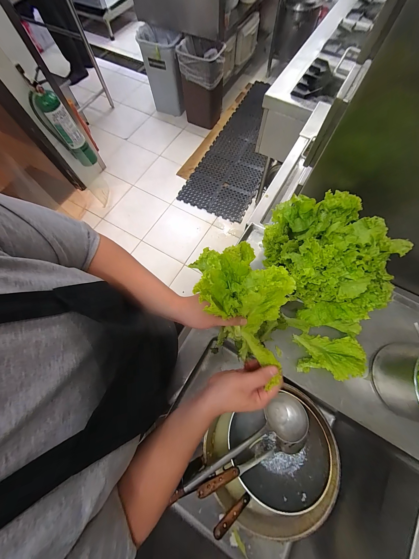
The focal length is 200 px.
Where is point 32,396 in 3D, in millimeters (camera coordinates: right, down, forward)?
(-158, 105, 176)

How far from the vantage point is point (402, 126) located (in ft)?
1.090

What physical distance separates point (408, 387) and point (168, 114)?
2.517m

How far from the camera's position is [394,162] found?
376mm

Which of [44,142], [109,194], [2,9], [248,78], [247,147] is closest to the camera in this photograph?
[2,9]

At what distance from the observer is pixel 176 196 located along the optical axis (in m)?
1.655

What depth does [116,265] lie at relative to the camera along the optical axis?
1.118ft

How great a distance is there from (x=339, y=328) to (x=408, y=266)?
0.829ft

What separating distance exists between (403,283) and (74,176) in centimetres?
204.5

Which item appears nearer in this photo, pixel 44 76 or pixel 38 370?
pixel 38 370

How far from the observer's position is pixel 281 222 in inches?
15.24

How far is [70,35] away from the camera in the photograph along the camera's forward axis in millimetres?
1535

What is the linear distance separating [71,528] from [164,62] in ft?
7.982

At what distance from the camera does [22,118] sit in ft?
3.865

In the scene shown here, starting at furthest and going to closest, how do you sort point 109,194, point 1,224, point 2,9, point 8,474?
point 109,194, point 2,9, point 1,224, point 8,474

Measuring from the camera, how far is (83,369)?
22.3 cm

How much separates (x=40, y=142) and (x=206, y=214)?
1188 mm

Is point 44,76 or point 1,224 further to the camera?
point 44,76

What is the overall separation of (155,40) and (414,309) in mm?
2248

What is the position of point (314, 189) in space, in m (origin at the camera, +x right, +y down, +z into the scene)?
(0.268, -0.230, 0.501)

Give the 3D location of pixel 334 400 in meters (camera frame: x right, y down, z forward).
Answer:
(0.280, 0.270, 0.441)

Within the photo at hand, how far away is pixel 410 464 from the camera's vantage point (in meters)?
0.419

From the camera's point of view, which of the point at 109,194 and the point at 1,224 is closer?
the point at 1,224
